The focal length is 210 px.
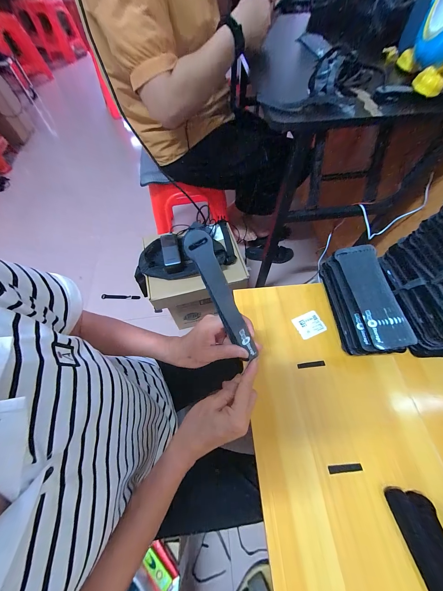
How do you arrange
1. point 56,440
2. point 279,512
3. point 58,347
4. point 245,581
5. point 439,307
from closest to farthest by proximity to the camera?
point 56,440 → point 58,347 → point 279,512 → point 439,307 → point 245,581

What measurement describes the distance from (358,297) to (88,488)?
1.496 feet

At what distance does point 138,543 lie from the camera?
22.9 centimetres

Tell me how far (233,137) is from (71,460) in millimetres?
808

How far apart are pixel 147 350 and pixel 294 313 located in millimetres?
314

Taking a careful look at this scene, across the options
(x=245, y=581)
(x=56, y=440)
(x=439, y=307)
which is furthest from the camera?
(x=245, y=581)

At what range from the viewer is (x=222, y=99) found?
679mm

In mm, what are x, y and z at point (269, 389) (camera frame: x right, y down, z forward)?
(89, 177, 392)

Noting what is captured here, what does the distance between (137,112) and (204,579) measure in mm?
1330

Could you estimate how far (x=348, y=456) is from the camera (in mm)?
342

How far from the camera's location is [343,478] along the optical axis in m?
0.330

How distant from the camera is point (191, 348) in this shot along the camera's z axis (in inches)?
10.83

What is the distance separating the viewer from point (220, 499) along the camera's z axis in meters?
0.424

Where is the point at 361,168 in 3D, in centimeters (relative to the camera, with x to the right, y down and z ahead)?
(37.9, -34.5, 56.5)

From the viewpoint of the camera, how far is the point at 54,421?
182 millimetres

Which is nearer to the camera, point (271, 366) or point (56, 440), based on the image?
point (56, 440)

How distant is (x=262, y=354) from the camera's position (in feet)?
1.394

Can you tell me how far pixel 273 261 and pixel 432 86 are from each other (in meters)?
0.811

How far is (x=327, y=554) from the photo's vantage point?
0.291m

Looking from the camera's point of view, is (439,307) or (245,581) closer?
(439,307)

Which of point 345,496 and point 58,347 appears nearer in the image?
point 58,347

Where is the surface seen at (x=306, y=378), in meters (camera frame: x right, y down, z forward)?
(0.163, 0.160, 0.401)

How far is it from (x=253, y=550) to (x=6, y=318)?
3.010 ft
